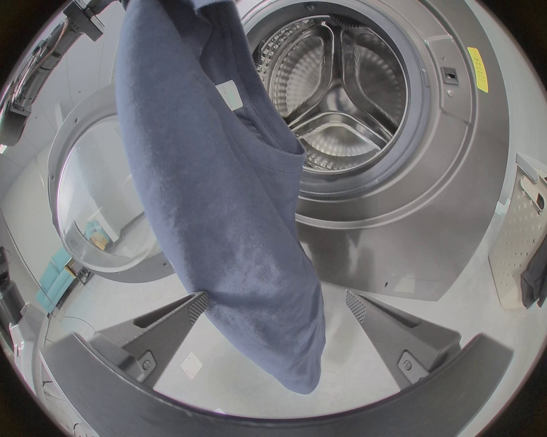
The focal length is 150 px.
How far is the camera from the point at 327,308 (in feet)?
1.17

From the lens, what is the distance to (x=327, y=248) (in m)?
0.32

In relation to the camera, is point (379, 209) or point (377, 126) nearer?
point (379, 209)

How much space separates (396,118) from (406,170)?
296mm

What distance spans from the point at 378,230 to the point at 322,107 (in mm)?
397

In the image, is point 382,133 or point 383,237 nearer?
point 383,237

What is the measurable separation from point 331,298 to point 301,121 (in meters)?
0.57

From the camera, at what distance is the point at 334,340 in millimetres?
281

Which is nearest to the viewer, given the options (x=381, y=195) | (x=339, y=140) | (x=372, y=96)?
(x=381, y=195)

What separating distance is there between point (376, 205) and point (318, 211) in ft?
0.34

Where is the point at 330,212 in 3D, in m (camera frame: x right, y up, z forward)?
(0.102, 0.008, 0.261)

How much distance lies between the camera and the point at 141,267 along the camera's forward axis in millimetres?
246

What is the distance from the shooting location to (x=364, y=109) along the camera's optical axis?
317 millimetres

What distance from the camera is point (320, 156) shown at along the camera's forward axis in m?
0.50

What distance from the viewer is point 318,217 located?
0.28m

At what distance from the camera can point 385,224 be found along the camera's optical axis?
0.678 ft

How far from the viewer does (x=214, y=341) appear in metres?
0.35

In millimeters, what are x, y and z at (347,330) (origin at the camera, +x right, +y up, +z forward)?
(181, -282, 289)

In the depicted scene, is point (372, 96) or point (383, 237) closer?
point (383, 237)

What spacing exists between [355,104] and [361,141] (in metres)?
0.12

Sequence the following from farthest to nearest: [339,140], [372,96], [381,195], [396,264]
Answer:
[339,140], [372,96], [396,264], [381,195]

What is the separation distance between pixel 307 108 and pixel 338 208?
37.4cm

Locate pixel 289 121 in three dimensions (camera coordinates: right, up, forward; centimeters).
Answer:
(5.3, 34.5, 47.3)
